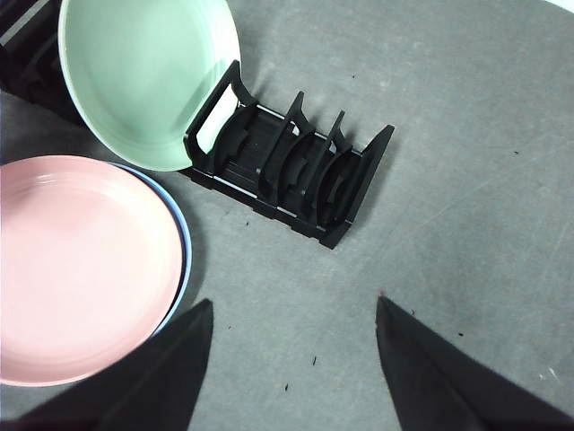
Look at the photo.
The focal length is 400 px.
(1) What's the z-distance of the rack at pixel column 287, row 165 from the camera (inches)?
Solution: I'd say 17.2 inches.
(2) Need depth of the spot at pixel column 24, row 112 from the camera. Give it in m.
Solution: Maybe 0.438 metres.
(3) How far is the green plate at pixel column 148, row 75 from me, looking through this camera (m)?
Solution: Depth: 0.390 metres.
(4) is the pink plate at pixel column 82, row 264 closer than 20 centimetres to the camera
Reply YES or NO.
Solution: NO.
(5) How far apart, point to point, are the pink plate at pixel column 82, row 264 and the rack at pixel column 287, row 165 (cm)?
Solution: I'd say 22.4 centimetres.
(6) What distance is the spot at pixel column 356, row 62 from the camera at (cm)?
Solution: It's about 52.7 centimetres away.
